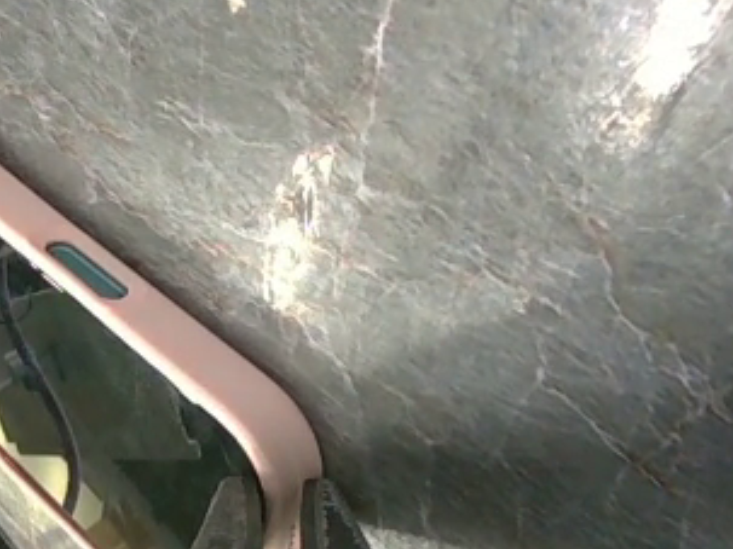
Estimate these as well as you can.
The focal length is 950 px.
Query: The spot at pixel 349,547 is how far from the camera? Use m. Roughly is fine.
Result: Relative to the camera, the spot at pixel 349,547 sits at a depth of 0.11 metres.
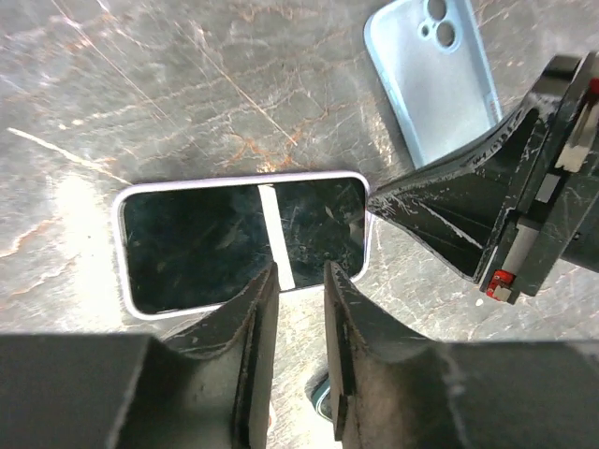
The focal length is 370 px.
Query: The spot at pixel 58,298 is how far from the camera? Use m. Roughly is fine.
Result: Relative to the camera, the spot at pixel 58,298 sits at a depth of 0.19 metres.
